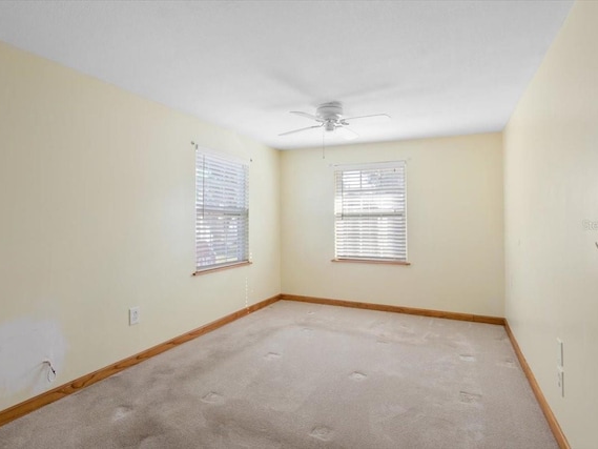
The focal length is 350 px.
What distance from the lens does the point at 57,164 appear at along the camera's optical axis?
7.88 feet

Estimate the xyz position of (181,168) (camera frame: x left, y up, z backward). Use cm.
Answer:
(116, 55, -347)

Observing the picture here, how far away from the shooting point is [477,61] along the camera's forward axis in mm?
2316

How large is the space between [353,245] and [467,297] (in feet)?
5.03

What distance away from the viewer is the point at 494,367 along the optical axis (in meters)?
2.85

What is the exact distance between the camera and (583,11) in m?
1.57

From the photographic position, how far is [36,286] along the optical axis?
2.28m

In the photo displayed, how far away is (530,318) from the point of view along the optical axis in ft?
8.60

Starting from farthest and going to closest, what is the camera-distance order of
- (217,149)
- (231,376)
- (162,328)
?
(217,149)
(162,328)
(231,376)

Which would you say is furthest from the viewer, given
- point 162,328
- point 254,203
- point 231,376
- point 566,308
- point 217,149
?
point 254,203

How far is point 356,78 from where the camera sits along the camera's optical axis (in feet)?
8.46

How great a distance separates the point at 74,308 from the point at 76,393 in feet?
1.91

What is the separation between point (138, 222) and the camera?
3.01 m

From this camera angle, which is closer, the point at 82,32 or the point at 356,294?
the point at 82,32

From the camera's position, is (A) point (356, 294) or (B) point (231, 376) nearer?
(B) point (231, 376)

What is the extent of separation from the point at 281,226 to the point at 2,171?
11.5 feet

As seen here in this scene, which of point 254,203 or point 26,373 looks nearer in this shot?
point 26,373

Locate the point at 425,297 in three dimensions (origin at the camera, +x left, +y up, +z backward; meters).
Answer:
(-1.59, -0.91, -4.43)

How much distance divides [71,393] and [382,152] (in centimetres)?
406

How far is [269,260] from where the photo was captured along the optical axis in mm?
4981

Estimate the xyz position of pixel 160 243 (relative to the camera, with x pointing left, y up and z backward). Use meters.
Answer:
(1.28, -0.17, -3.23)

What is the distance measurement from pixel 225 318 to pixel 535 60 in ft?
12.0

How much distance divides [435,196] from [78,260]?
12.5ft
